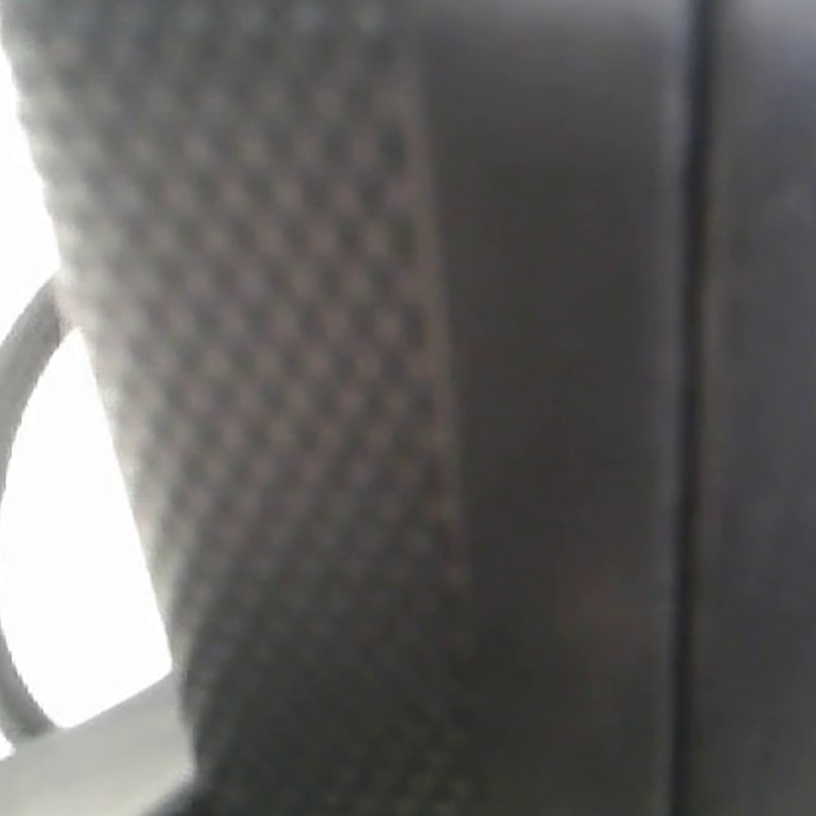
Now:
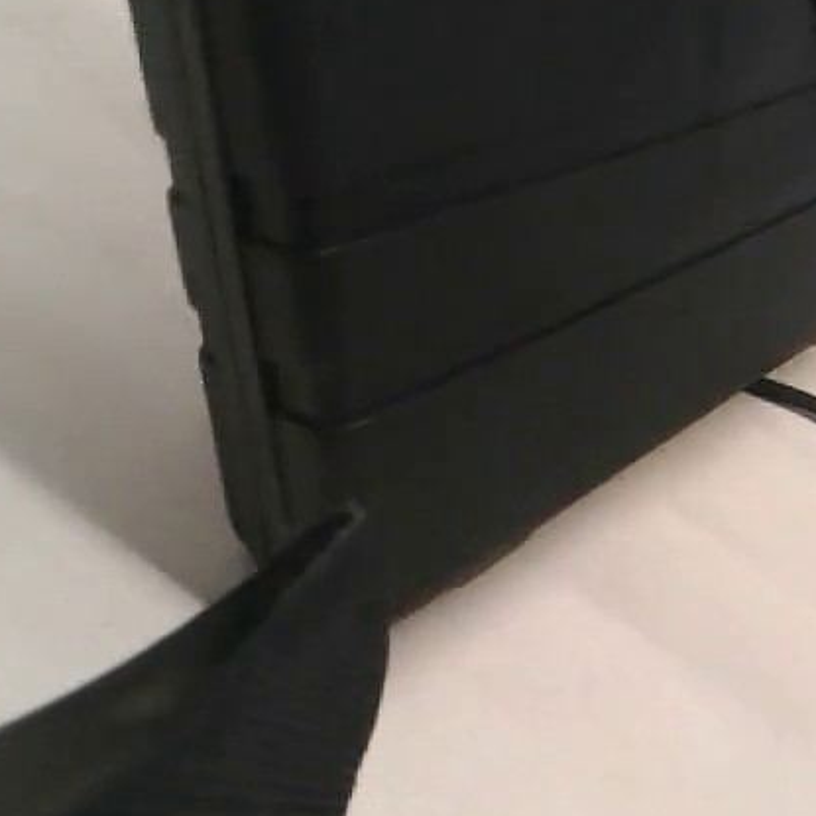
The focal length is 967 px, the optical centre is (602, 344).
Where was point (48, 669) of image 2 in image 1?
out of view
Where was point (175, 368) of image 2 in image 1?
out of view
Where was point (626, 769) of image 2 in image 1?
out of view
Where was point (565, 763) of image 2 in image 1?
out of view
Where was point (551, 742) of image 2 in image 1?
out of view
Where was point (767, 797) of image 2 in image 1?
out of view
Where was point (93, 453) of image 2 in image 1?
out of view
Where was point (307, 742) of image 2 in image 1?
on the gripper
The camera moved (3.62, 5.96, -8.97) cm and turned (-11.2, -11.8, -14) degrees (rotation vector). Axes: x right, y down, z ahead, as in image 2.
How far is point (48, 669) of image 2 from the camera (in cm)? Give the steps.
Same point in image 1: out of view, so can't triangulate
Estimated depth ≈ 22.4 cm
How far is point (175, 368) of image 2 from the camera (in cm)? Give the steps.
Same point in image 1: out of view, so can't triangulate
Estimated depth ≈ 30.0 cm
